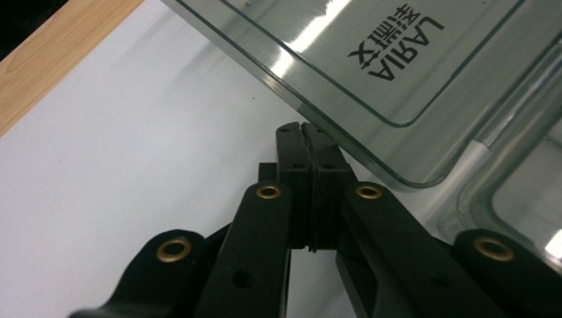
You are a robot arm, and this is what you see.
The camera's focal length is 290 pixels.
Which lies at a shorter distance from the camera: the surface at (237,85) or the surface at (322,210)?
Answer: the surface at (322,210)
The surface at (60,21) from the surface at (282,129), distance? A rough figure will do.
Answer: roughly 22 centimeters
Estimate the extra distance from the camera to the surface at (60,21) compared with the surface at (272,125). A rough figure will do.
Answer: roughly 9 centimeters
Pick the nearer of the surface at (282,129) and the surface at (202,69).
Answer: the surface at (282,129)
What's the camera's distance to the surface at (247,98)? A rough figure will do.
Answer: roughly 13 centimeters
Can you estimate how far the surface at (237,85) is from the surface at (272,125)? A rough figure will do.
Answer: roughly 3 centimeters
